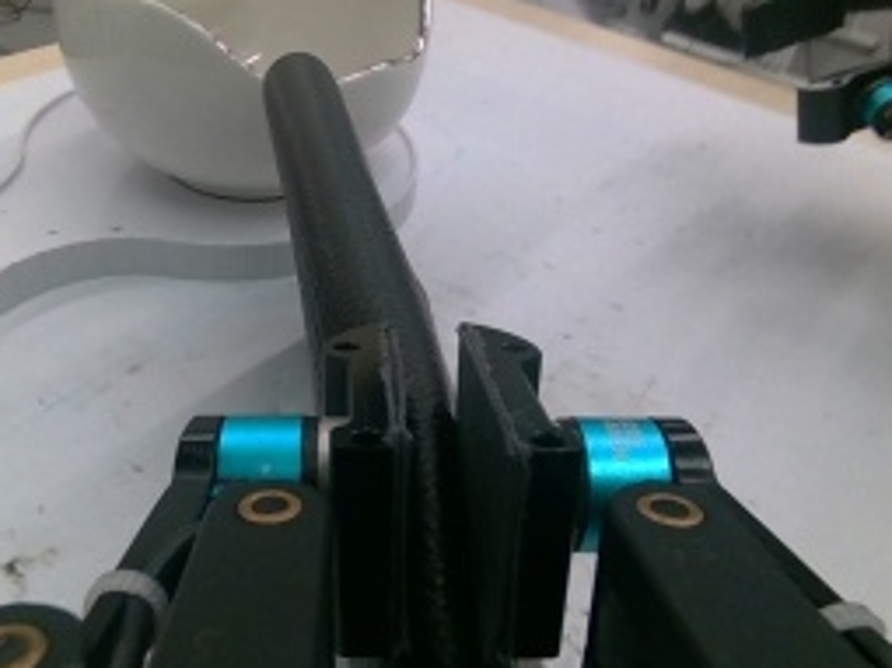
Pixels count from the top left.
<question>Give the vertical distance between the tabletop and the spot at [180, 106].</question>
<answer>2.3 in.</answer>
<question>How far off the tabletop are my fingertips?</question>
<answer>3.4 in.</answer>
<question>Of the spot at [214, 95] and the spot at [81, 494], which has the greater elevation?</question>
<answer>The spot at [214, 95].</answer>
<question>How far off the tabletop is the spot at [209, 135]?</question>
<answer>2.0 in.</answer>
